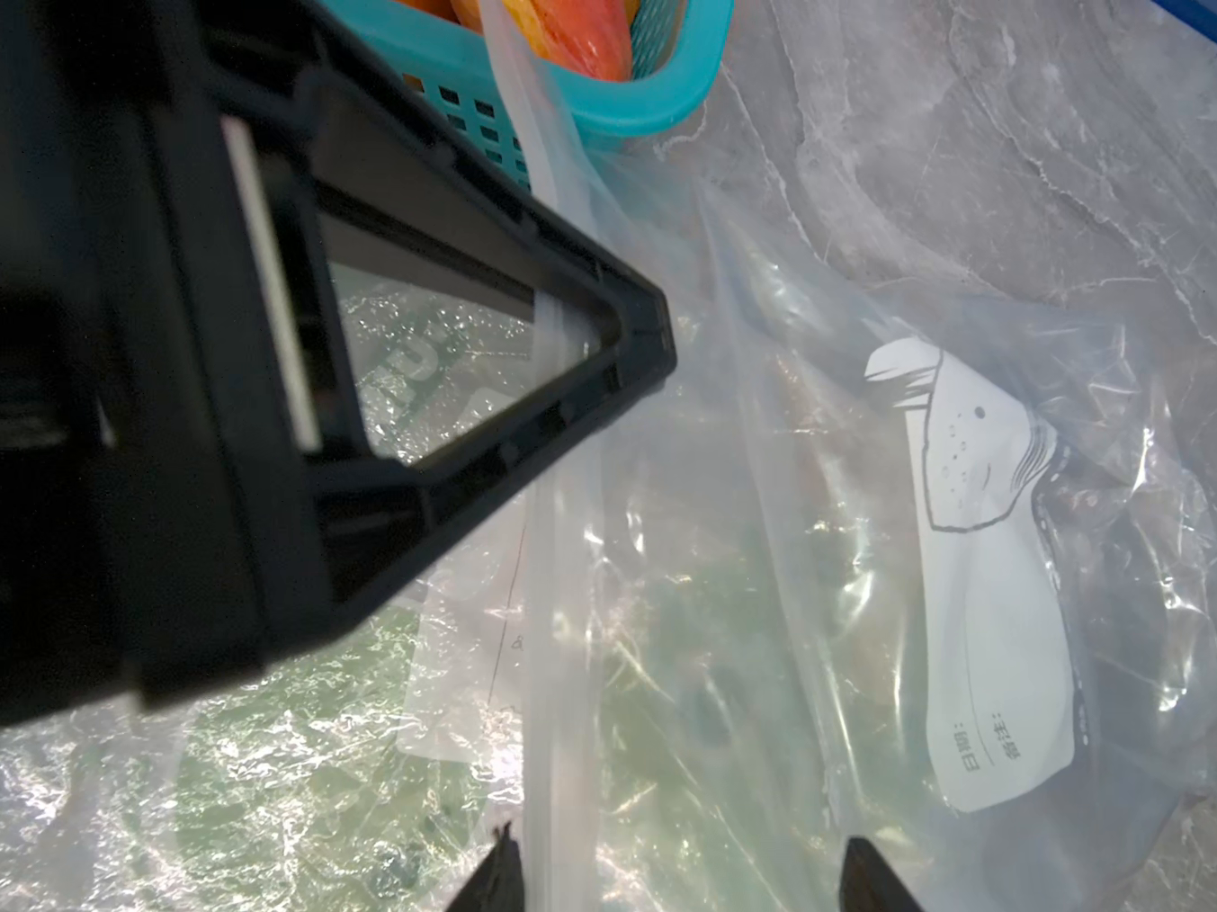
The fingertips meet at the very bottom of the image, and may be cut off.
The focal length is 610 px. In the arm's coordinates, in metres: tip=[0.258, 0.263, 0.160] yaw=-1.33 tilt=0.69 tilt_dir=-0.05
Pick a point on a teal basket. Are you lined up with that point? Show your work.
Teal basket: at (430, 50)
Going straight down, the gripper lands at: (601, 742)
Gap right in the picture ≈ -0.060 m
Gap up in the picture ≈ 0.172 m
Picture right, in the arm's axes = (cos(yaw), sin(yaw)) = (cos(-1.33), sin(-1.33)) = (0.238, -0.971)
Picture up, in the arm's axes = (-sin(yaw), cos(yaw)) = (0.971, 0.238)
Move = gap right × picture right + gap up × picture up = -0.060 × (0.238, -0.971) + 0.172 × (0.971, 0.238) = (0.153, 0.099) m
Goal = tip + move = (0.258, 0.263) + (0.153, 0.099) = (0.411, 0.362) m
Length of the move = √(0.153² + 0.099²) = 0.182 m
Lined up (within 0.02 m)? 0.182 ≥ 0.02, so no
